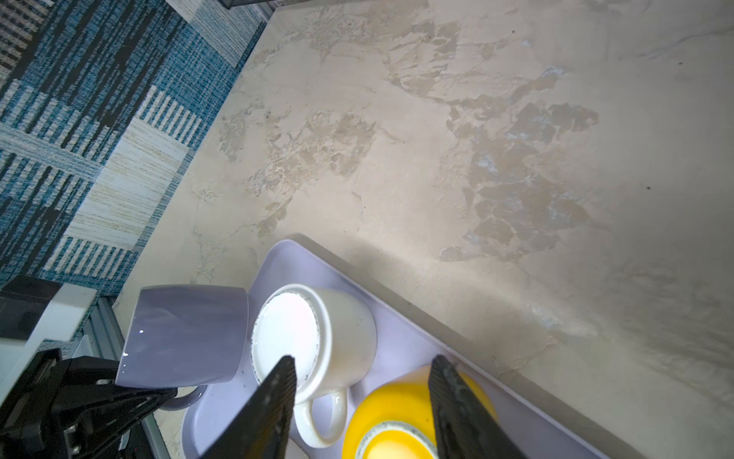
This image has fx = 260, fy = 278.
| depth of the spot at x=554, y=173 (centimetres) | 22.0 |
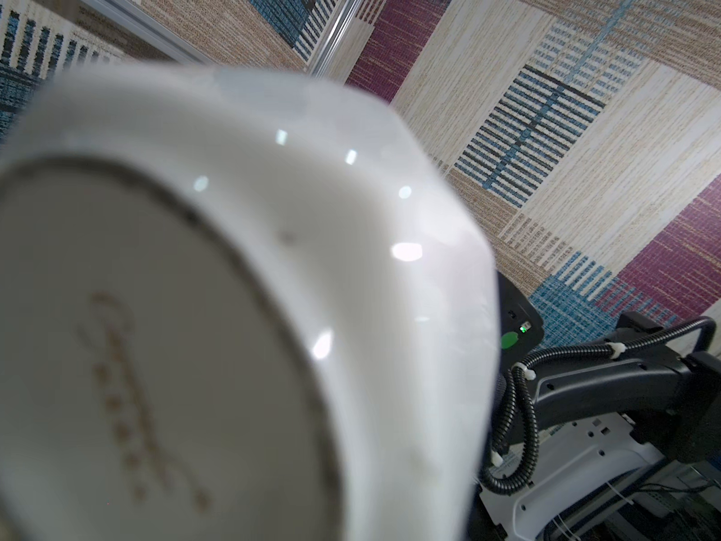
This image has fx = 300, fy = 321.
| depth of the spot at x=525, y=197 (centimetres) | 67.2 |
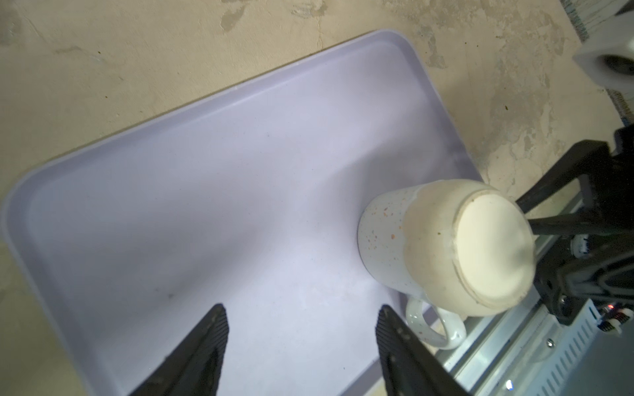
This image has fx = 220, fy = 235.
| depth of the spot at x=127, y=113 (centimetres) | 18.2 |
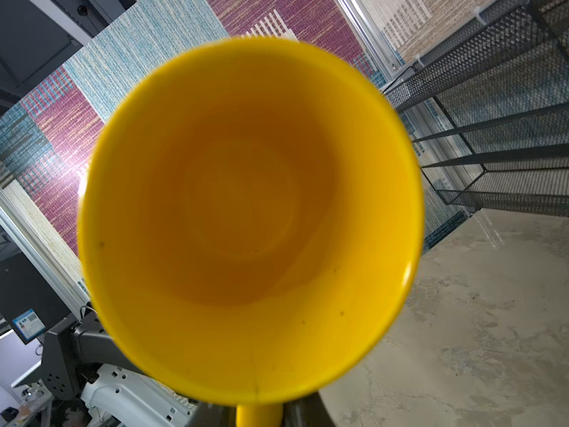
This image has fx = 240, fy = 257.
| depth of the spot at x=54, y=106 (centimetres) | 55.8 |
